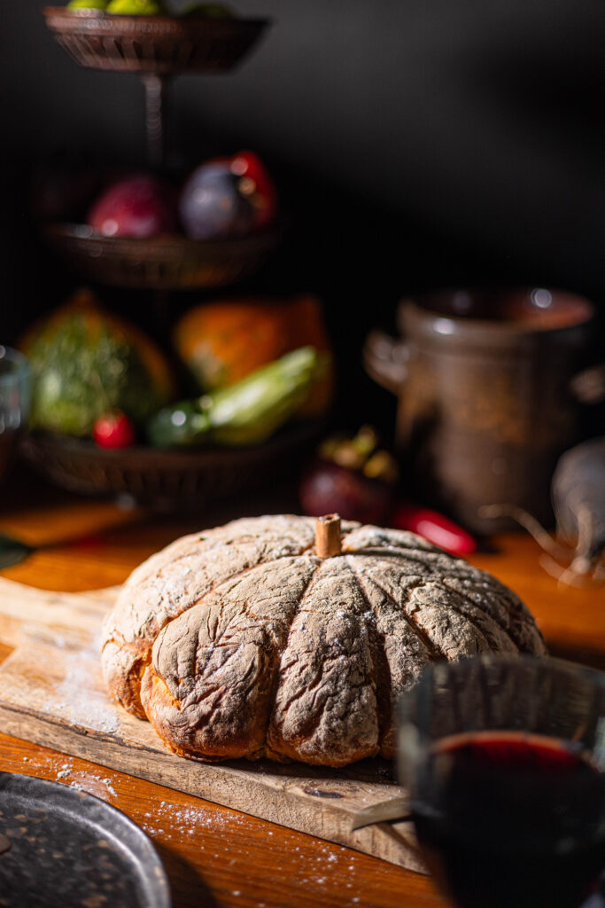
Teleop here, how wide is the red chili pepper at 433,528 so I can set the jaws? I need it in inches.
0.9
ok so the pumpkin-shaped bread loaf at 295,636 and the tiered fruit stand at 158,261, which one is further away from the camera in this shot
tiered fruit stand
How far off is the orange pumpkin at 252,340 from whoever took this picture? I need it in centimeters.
127.2
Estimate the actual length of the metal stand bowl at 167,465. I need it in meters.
0.225
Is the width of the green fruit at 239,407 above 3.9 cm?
Yes.
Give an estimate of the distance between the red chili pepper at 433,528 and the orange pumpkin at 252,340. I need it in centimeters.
22.0
